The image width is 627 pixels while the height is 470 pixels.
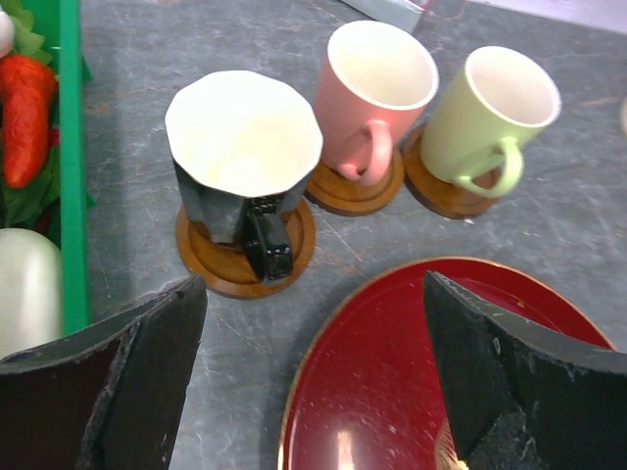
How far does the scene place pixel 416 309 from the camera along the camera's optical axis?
1.030 feet

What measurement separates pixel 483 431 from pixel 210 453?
0.679 ft

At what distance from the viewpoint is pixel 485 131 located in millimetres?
292

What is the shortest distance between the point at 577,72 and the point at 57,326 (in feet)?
2.123

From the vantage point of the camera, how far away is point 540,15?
561mm

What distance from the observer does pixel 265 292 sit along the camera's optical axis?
0.286 metres

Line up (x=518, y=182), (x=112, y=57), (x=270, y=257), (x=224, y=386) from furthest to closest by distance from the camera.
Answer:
(x=518, y=182)
(x=112, y=57)
(x=224, y=386)
(x=270, y=257)

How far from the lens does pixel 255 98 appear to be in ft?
0.715

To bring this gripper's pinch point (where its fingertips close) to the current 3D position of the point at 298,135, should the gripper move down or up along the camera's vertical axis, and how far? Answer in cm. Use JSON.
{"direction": "up", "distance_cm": 7.6}

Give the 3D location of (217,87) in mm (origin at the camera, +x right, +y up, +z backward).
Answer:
(-56, 83, -212)

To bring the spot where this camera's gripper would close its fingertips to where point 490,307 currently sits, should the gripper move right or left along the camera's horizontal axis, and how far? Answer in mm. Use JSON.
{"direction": "right", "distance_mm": 51}

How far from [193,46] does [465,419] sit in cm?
40.4

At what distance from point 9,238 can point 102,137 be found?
13.6cm

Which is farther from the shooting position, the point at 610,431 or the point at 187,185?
the point at 187,185

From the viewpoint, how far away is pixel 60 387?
0.219ft

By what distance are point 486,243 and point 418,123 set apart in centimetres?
14.4

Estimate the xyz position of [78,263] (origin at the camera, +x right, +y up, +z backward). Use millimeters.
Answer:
(-136, -16, -215)

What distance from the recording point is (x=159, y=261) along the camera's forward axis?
287mm

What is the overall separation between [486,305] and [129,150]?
30.9 cm

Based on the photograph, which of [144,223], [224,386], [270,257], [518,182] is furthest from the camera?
[518,182]

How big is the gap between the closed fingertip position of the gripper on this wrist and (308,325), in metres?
0.152

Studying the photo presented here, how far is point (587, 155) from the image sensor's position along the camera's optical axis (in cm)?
45.3

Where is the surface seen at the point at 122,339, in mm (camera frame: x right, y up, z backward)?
(-46, -24, -89)

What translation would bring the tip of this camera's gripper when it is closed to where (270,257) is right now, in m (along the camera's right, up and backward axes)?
(-0.023, 0.009, -0.048)

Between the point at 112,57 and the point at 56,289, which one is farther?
the point at 112,57

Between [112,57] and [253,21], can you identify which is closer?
[112,57]

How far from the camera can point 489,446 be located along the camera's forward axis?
92 mm
